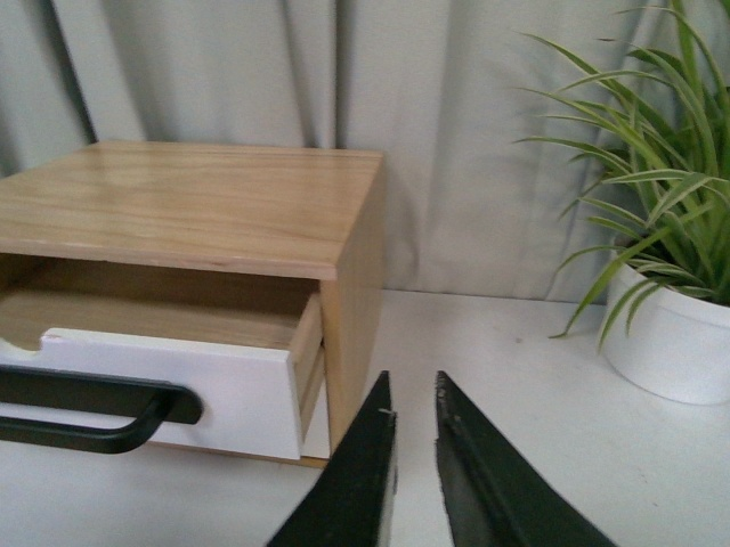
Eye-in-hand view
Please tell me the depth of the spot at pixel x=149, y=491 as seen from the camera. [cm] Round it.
38 cm

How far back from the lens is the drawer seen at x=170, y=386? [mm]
247 mm

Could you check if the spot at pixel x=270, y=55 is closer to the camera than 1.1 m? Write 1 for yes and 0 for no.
1

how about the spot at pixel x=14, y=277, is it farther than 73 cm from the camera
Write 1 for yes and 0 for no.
0

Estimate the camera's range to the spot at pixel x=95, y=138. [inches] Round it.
22 in

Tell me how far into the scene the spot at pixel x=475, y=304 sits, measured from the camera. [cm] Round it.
61 cm

